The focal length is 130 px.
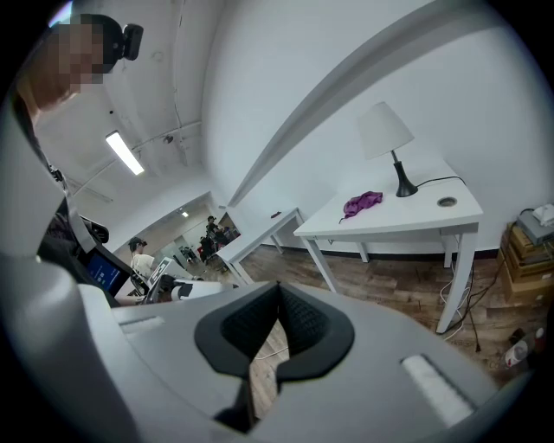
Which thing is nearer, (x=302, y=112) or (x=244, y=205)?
(x=302, y=112)

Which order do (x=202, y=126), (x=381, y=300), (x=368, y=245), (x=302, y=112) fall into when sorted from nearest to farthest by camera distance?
(x=381, y=300)
(x=302, y=112)
(x=368, y=245)
(x=202, y=126)

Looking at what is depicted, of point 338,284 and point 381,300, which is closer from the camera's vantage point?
point 381,300

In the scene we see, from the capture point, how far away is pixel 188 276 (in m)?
0.198

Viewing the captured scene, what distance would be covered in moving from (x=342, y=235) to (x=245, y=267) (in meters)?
2.530

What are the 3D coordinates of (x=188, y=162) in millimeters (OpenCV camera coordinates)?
(-2407, -1467, 2890)

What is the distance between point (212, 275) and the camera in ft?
10.433

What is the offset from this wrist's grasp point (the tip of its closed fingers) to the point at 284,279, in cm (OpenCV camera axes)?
(7.1, 75.3, 148.4)

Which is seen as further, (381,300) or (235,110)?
(235,110)

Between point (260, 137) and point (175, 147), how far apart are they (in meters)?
2.535

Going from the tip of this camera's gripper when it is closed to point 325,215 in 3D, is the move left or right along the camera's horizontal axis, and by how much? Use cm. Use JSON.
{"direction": "right", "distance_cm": 26.9}

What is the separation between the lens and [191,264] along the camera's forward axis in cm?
386.4

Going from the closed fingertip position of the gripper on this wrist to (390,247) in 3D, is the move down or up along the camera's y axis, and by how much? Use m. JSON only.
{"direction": "down", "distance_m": 0.190}

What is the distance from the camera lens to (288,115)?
820mm

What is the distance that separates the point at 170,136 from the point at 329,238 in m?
2.766

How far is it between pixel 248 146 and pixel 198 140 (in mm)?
2048

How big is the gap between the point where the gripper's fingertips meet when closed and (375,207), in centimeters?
55.4

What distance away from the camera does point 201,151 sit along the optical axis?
2.800 m

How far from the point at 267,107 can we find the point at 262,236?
1.153m

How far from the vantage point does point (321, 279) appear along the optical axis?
1.248 metres

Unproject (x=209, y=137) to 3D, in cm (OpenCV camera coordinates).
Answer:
(-130.8, -150.0, 203.2)

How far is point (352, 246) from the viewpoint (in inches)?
47.12

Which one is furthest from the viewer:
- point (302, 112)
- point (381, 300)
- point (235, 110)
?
point (235, 110)

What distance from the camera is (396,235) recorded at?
32.9 centimetres

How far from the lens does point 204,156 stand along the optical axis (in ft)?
8.964

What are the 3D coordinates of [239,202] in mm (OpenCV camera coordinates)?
(-911, -357, 2888)

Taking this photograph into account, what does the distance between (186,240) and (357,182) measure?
4854mm
